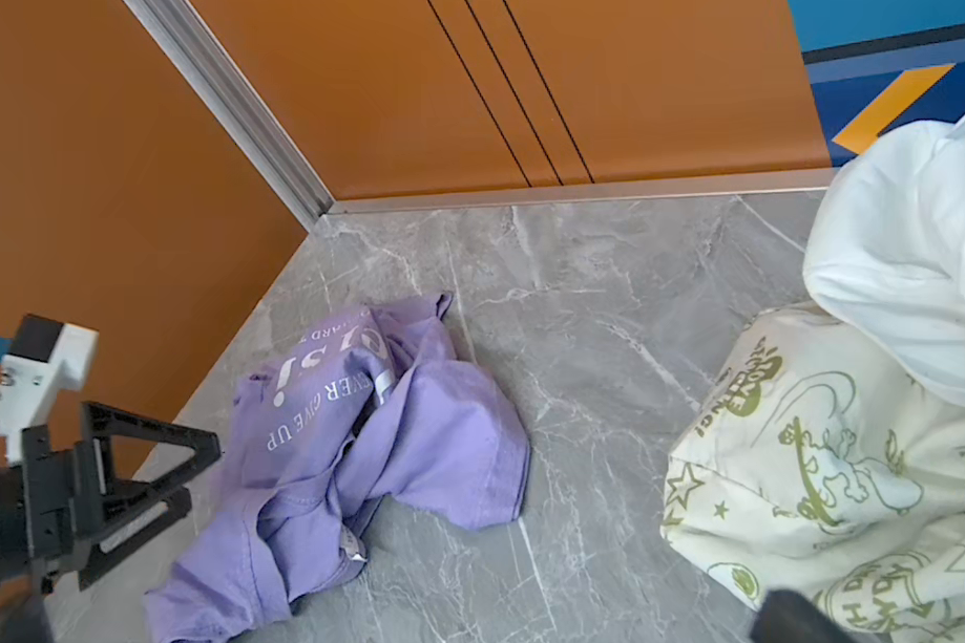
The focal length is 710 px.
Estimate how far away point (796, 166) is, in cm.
54.9
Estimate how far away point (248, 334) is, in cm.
79.3
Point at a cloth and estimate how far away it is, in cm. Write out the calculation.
Pixel: (374, 420)
Edge pixels: (261, 370), (355, 574)
Span in pixels = √((355 - 261)² + (574 - 370)²) = 225 px
Real span ≈ 16.3 cm
Depth = focal length · real span / span in pixels = 710 · 16.3 / 225 = 51.4 cm
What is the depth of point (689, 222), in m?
0.543
